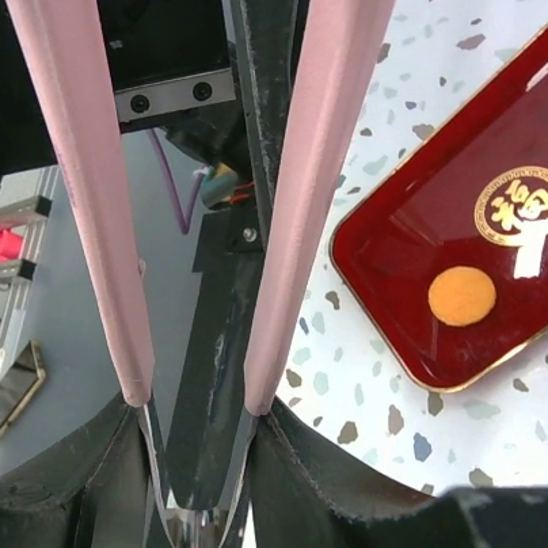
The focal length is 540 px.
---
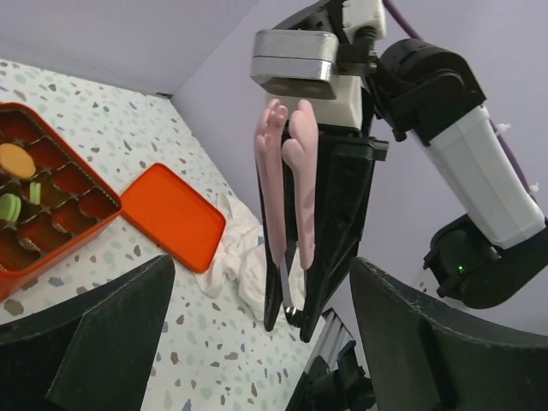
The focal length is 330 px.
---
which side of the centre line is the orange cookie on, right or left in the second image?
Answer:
left
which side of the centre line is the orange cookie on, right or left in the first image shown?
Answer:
right
